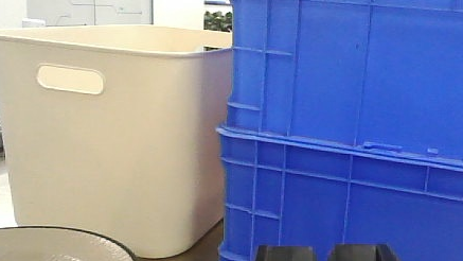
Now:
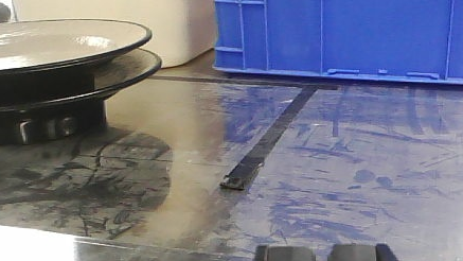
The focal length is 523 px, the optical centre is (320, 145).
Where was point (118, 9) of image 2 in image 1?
[118, 196]
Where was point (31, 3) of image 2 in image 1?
[25, 175]
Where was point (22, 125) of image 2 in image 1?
out of view
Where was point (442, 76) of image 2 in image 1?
out of view
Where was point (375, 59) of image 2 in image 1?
out of view
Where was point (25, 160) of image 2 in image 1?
out of view
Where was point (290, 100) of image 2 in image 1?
out of view
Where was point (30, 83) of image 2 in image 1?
out of view
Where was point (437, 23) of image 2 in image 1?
out of view
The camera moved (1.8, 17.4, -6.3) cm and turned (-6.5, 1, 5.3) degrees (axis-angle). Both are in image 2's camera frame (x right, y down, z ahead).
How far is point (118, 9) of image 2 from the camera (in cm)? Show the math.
Same point in image 1: (118, 196)
Lens distortion: small
With the camera's turn undone = (118, 196) rotated by (6.5, -1, -5.3) degrees = (112, 156)
Shift in y = 156 − 9 = 147 px
Pixels from centre = 156 − 145 = 11 px
Depth = (focal length × move down − pixels from centre × move ahead) ÷ shift = (523 × 17.4 − 11 × (-6.3)) ÷ 147 = (9100.2 − (-69.3)) ÷ 147 = 9169.5 ÷ 147 = 62.4 cm
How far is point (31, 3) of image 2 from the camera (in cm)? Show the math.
Same point in image 1: (25, 175)
Lens distortion: small
With the camera's turn undone = (25, 175) rotated by (6.5, -1, -5.3) degrees = (15, 143)
Shift in y = 143 − 3 = 140 px
Pixels from centre = 143 − 145 = -2 px
Depth = (focal length × move down − pixels from centre × move ahead) ÷ shift = (523 × 17.4 − (-2) × (-6.3)) ÷ 140 = (9100.2 − 12.6) ÷ 140 = 9087.6 ÷ 140 = 64.9 cm
